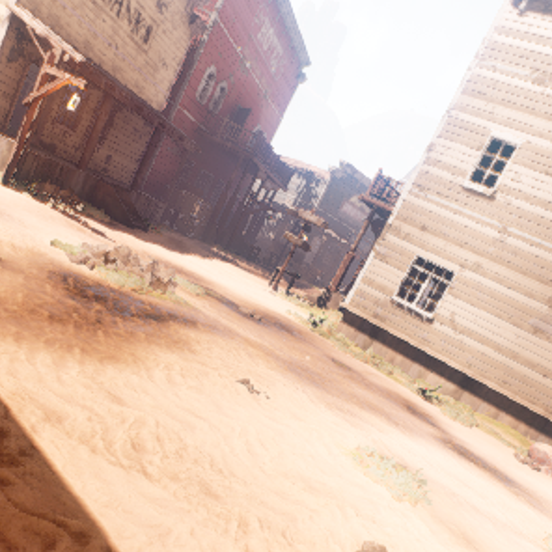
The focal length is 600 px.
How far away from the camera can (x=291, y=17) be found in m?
35.5

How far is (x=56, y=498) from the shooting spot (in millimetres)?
3327

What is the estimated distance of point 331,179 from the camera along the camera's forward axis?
1814 inches

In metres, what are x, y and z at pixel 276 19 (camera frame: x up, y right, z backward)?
(13.32, -0.03, -34.36)

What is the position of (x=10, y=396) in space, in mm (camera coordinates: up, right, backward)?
(-903, -1976, -4279)

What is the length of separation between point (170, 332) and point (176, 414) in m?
3.11

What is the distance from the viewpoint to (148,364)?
6.64 m

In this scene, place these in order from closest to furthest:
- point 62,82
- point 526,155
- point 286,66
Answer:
1. point 62,82
2. point 526,155
3. point 286,66

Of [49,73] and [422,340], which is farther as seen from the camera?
[422,340]

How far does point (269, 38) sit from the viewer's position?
34.7 metres

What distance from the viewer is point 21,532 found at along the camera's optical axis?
2861 millimetres

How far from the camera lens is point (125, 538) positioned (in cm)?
325

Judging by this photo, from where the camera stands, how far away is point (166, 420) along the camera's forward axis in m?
5.28

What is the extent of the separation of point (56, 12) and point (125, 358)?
1517cm

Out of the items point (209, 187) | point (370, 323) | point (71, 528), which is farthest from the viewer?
point (209, 187)

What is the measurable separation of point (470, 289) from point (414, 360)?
261cm

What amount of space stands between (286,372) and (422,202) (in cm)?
1076

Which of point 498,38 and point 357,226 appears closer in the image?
point 498,38

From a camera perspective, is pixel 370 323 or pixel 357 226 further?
pixel 357 226

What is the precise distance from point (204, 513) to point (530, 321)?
14.8m

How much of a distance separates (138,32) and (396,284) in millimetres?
12884

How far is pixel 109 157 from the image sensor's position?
24192 millimetres

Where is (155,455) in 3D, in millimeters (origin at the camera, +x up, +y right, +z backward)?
(-1413, -942, -4465)
